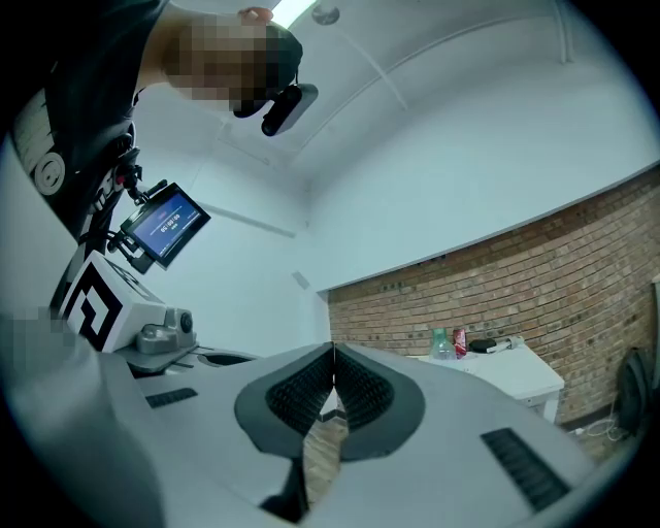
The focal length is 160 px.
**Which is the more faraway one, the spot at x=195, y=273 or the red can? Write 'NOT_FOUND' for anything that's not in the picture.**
The spot at x=195, y=273 is farther.

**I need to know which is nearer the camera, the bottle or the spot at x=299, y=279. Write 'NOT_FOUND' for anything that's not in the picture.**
The bottle is closer.

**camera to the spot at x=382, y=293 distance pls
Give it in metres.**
The camera is 1.31 m from the spot at x=382, y=293.

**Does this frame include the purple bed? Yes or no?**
No

